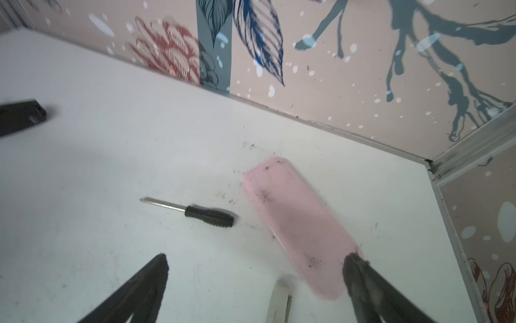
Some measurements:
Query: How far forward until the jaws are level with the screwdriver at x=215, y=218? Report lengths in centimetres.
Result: 14.2 centimetres
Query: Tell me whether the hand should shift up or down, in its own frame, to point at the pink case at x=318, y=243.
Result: down
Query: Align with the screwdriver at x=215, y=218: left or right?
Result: left
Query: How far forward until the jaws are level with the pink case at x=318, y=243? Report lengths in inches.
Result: 4.5 inches
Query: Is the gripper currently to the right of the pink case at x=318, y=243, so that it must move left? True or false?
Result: false
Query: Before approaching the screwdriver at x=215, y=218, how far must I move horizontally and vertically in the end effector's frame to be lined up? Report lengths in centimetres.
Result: left by 5.9 centimetres; down by 10.8 centimetres
